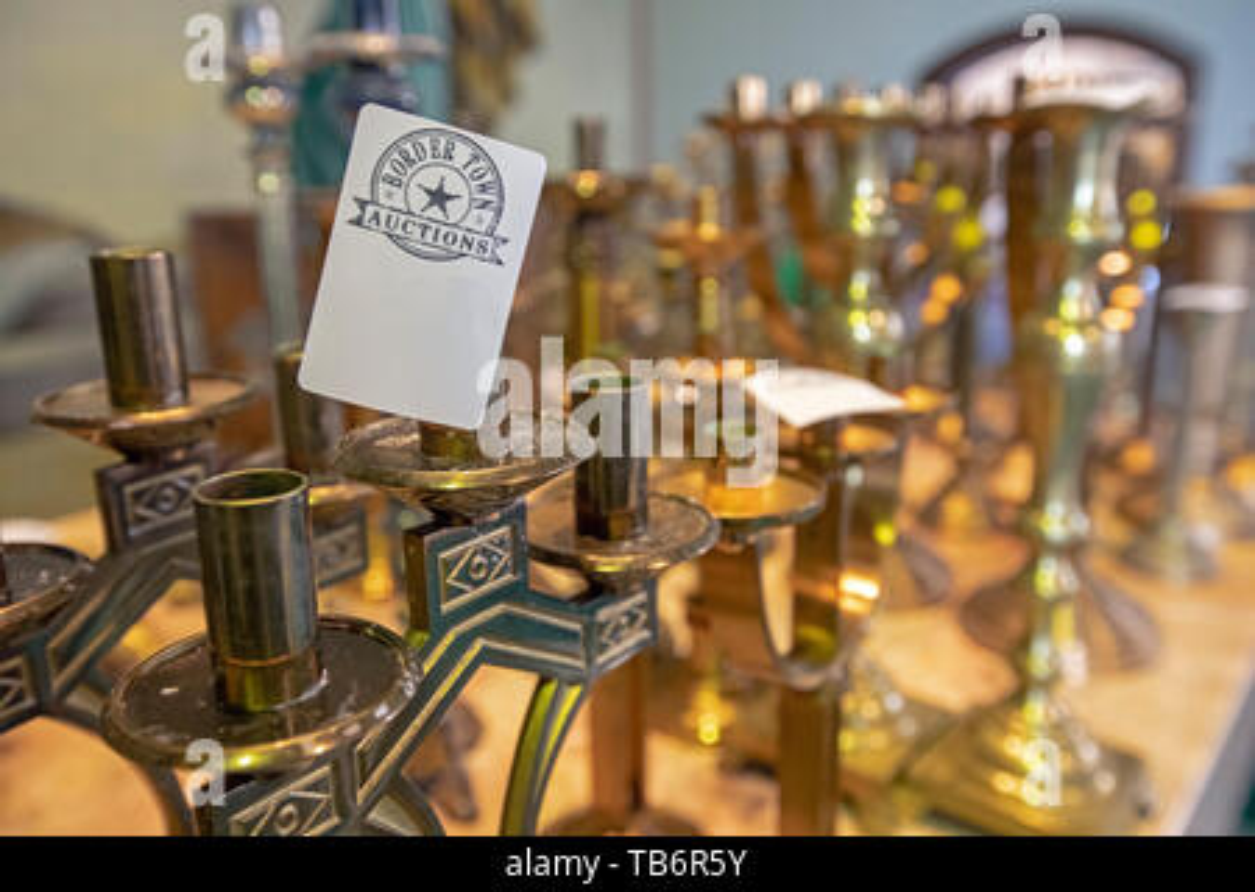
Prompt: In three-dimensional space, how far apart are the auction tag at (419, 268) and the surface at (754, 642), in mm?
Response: About 233 mm.

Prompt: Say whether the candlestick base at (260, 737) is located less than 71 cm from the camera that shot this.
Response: Yes.

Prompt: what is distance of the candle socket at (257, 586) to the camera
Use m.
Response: About 0.364 m.

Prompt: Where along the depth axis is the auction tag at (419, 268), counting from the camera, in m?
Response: About 0.392 m.

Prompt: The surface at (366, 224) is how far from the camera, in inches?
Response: About 15.3 in.

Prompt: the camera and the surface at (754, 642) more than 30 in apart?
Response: No.

